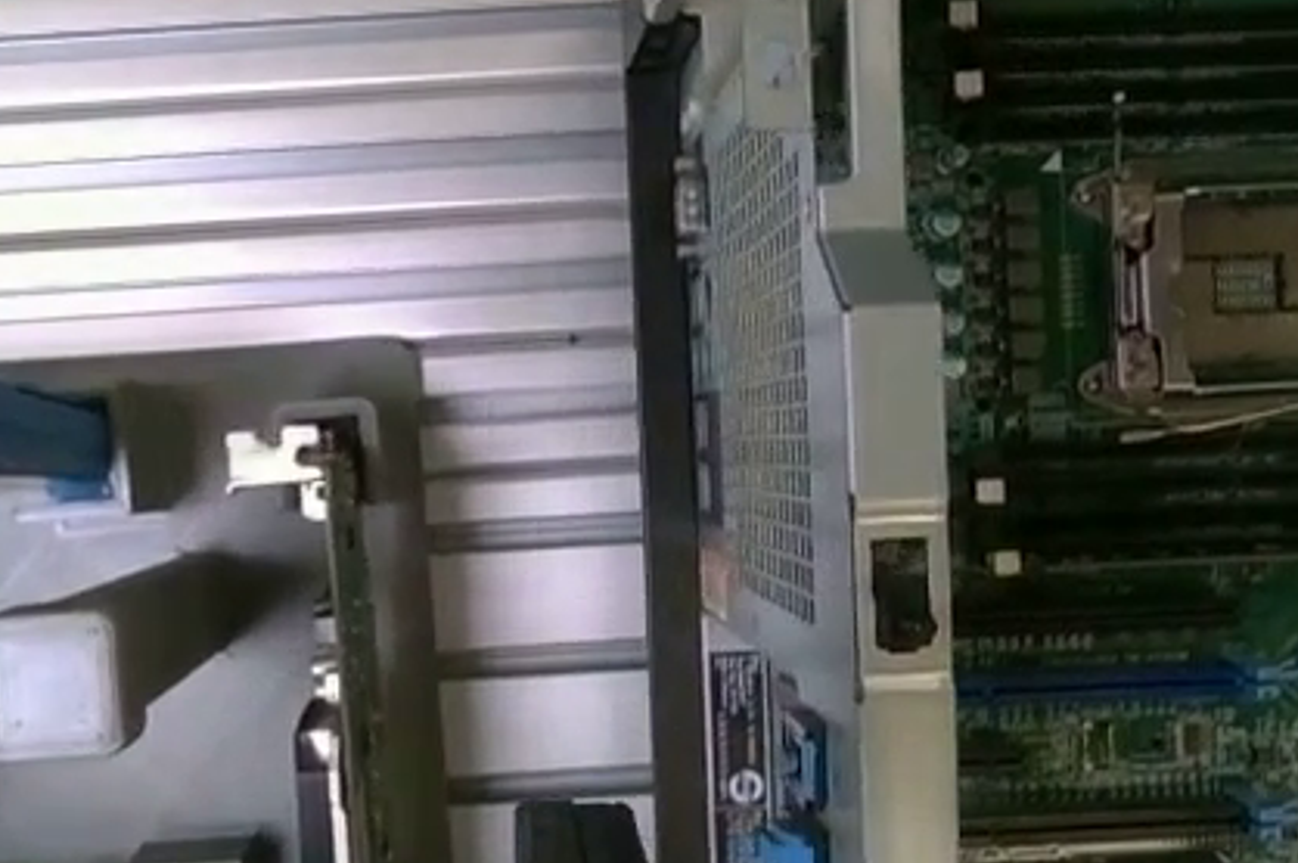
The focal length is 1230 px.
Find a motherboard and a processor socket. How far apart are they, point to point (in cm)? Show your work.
Motherboard: pixel (1193, 194), depth: about 35.4 cm
Processor socket: pixel (1249, 271), depth: about 35.6 cm
Offset across the image: about 2.8 cm
Depth offset = 35.6 - 35.4 = 0.2 cm
Total distance = sqrt(offset across the image^2 + depth offset^2) = sqrt(2.8^2 + 0.2^2) = 2.8 cm
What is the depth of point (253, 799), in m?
0.374
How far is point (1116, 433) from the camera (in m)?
0.358
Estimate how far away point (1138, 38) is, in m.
0.357
